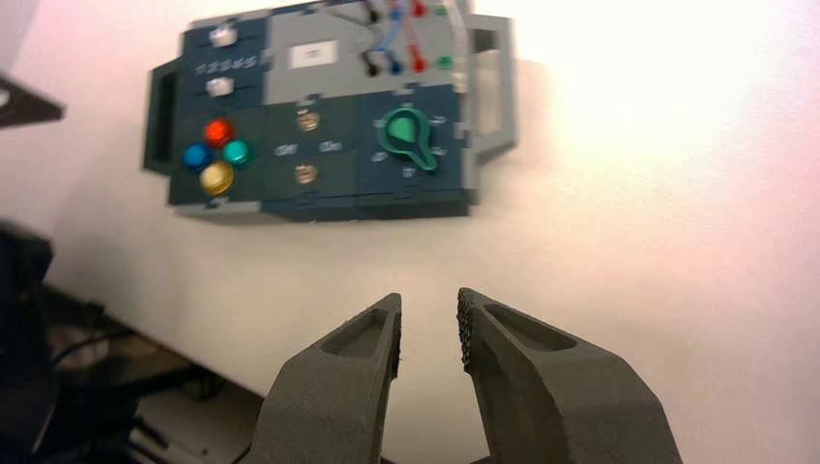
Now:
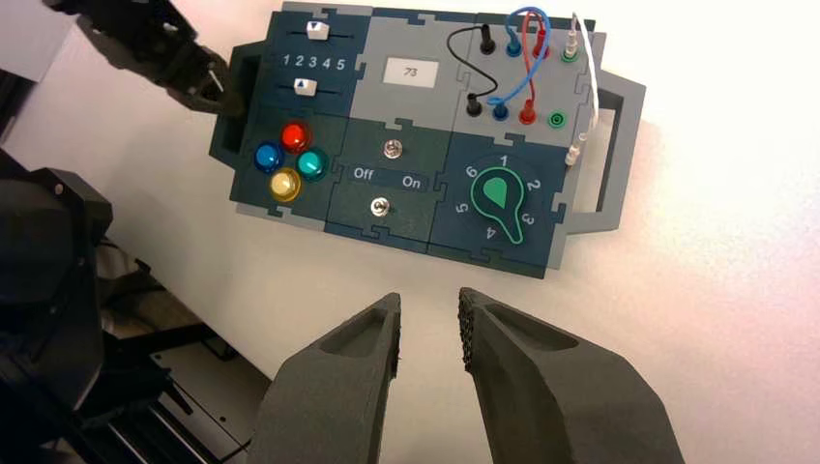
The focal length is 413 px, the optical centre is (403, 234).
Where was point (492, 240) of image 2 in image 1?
[412, 178]
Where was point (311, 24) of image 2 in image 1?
[214, 32]
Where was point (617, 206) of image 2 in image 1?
[512, 123]
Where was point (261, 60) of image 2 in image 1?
[177, 76]
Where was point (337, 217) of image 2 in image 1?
[270, 193]
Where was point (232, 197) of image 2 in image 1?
[170, 202]
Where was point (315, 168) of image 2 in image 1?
[242, 156]
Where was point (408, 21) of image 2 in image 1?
[302, 13]
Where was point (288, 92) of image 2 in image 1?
[206, 97]
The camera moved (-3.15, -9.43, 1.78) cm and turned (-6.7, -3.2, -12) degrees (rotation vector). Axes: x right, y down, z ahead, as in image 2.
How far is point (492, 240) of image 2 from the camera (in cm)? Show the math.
In image 1: (412, 178)
Lens distortion: small
Without the rotation = (412, 178) rotated by (6.7, 3.2, 12) degrees = (452, 134)
Parallax in y = 134 - 240 = -106 px
Pixels from centre = 134 - 234 = -100 px
Depth = (focal length · move down - pixels from centre · move ahead) / parallax = (413 · (-9.43) - (-100) · 1.78) / (-106) = (-3894.59 - (-178)) / (-106) = -3716.59 / (-106) = 35.1 cm
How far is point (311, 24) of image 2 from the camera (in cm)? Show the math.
In image 1: (214, 32)
Lens distortion: small
Without the rotation = (214, 32) rotated by (6.7, 3.2, 12) degrees = (282, -62)
Parallax in y = -62 - 24 = -86 px
Pixels from centre = -62 - 234 = -296 px
Depth = (focal length · move down - pixels from centre · move ahead) / parallax = (413 · (-9.43) - (-296) · 1.78) / (-86) = (-3894.59 - (-526.88)) / (-86) = -3367.71 / (-86) = 39.2 cm
